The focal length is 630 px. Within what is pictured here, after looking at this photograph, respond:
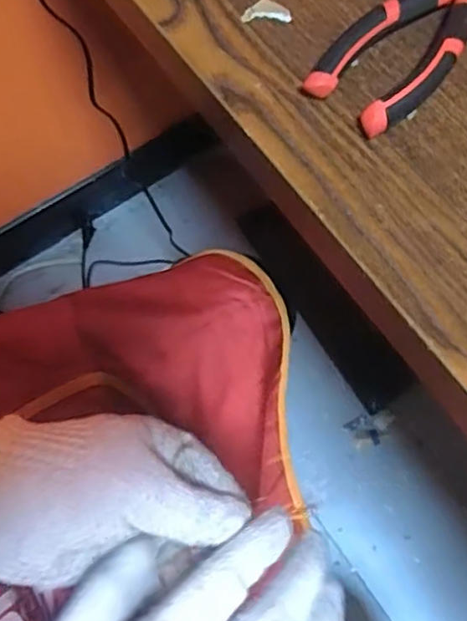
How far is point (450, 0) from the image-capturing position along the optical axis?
31.8cm

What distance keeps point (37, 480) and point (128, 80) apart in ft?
2.46

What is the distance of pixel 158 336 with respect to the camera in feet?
1.77

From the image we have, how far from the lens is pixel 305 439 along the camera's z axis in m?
1.01

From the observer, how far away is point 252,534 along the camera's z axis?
319 millimetres

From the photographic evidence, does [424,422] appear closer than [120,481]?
No

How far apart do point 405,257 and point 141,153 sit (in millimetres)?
872

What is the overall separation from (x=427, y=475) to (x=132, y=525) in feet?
2.45

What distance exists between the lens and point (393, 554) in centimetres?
92.5

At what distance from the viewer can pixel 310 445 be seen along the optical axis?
1.00 metres

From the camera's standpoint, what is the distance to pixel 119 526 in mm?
308

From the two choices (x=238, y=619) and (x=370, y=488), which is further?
(x=370, y=488)

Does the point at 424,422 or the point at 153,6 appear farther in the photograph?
the point at 424,422

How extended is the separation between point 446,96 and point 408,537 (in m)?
0.78

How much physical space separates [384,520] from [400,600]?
10.7cm

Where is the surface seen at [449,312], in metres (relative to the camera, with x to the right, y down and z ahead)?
(0.098, 0.001, 0.278)

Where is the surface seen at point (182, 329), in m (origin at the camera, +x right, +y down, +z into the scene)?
(-0.042, 0.016, 0.545)

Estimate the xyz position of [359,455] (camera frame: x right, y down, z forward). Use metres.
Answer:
(0.199, 0.226, 0.987)

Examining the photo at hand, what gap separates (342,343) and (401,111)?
731mm

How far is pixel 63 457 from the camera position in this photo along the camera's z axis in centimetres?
30.8

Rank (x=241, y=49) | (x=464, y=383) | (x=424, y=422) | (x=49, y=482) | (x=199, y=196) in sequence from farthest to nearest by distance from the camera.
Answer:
1. (x=199, y=196)
2. (x=424, y=422)
3. (x=241, y=49)
4. (x=49, y=482)
5. (x=464, y=383)

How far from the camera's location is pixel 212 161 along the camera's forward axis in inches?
44.89

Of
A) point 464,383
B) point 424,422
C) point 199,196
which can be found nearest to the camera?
point 464,383
